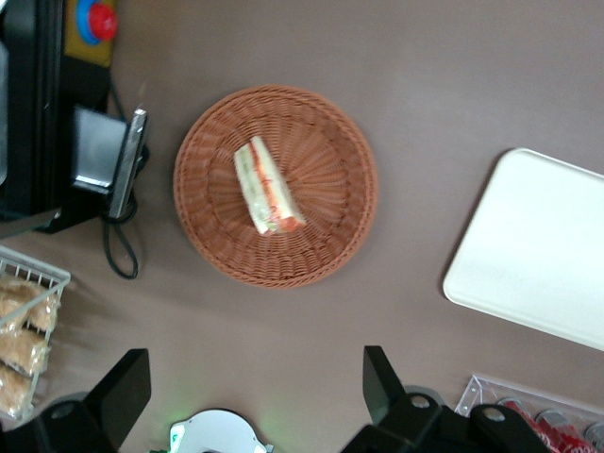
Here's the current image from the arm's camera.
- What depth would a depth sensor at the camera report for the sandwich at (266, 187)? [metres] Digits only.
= 0.478
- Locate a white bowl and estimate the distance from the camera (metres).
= not in the image
